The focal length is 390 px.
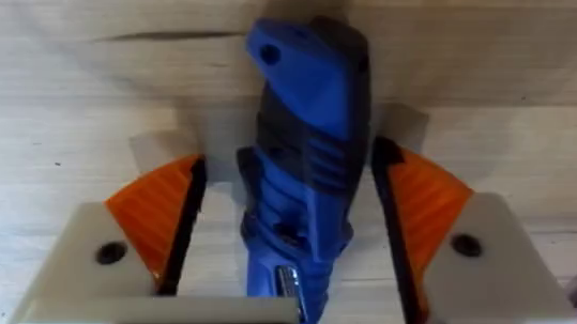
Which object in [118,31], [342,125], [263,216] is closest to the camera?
[118,31]

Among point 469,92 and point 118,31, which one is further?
point 469,92

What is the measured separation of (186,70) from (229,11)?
0.03 meters

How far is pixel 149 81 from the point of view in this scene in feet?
0.53

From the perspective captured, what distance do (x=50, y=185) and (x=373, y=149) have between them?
0.536 ft

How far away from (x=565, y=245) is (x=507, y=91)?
14.0cm

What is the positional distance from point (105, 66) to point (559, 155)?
21.7cm

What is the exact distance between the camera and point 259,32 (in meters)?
0.16

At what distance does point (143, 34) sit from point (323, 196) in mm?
101

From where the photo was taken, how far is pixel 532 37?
6.12 inches

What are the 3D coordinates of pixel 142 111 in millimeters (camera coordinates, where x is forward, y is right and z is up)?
(170, -64, 22)

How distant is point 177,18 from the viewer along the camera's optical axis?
0.471ft

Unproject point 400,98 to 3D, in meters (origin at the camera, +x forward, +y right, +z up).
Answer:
(0.171, 0.049, 0.028)

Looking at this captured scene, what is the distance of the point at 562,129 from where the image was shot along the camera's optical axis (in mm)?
189

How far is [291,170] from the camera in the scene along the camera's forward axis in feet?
0.58

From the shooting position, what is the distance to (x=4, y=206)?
20.5cm

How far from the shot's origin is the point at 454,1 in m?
0.14

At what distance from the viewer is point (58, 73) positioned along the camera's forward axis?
15.6 centimetres

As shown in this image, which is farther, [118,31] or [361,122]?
[361,122]

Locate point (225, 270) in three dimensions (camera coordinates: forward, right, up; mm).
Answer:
(254, -41, -70)

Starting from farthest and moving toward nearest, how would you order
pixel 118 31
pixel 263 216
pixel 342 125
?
pixel 263 216
pixel 342 125
pixel 118 31

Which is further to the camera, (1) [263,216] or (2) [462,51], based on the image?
(1) [263,216]

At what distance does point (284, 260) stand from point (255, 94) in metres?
0.09
